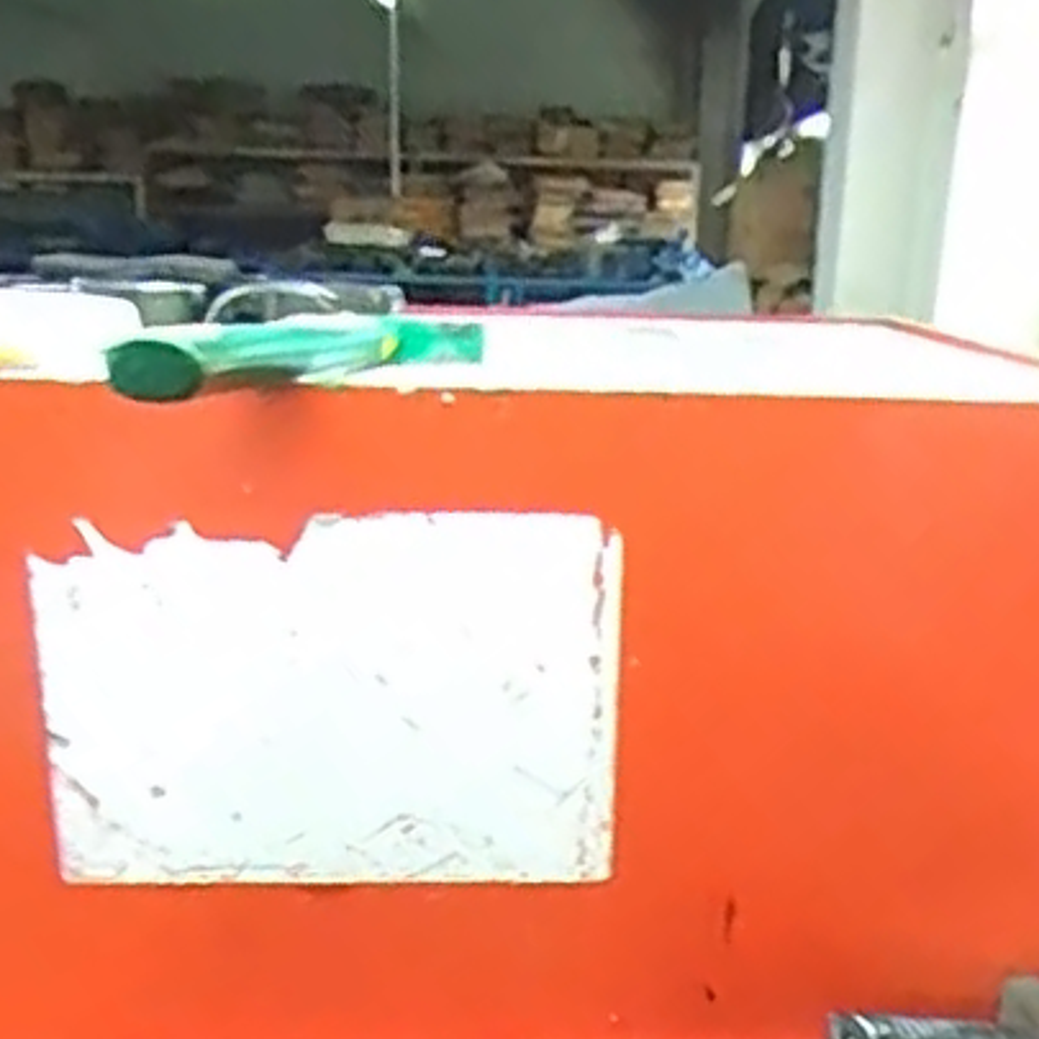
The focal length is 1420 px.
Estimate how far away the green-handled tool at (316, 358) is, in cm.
59.9
